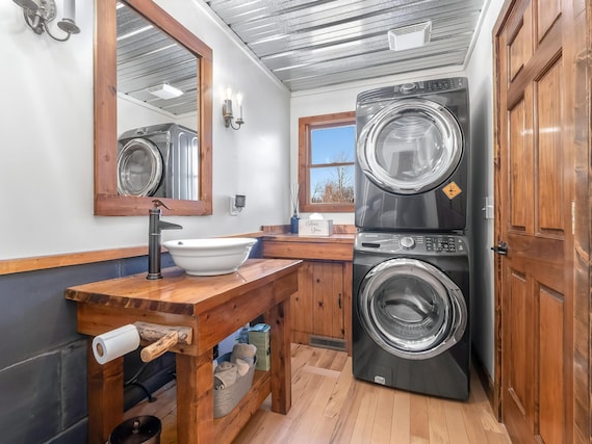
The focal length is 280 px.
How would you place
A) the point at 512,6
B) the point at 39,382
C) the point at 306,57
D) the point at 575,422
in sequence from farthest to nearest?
the point at 306,57, the point at 512,6, the point at 39,382, the point at 575,422

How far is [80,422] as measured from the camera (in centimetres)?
117

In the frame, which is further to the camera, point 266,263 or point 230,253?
point 266,263

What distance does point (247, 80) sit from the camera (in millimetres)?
2313

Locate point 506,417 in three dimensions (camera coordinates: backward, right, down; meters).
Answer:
(-1.39, 1.08, 1.00)

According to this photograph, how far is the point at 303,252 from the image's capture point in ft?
7.80

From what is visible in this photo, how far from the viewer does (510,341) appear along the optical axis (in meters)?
1.33

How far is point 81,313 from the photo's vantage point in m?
1.14

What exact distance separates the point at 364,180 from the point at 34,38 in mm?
1690

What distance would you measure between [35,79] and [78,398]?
1.24 metres

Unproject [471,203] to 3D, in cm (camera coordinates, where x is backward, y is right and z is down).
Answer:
(-209, 135, -14)

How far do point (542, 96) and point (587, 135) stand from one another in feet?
1.51

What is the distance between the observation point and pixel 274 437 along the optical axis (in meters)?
1.41

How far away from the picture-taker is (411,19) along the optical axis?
1.89m

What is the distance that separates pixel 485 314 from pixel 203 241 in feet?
5.95

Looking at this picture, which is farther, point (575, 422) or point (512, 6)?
point (512, 6)

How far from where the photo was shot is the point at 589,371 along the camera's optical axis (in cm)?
68

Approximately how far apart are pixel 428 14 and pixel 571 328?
79.2 inches

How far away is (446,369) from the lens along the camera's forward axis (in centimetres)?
162

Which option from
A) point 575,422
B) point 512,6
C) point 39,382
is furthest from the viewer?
point 512,6

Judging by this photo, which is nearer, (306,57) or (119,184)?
(119,184)

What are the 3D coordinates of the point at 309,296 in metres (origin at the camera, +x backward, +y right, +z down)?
(-2.41, 0.12, 0.65)

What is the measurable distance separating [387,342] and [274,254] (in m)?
1.15
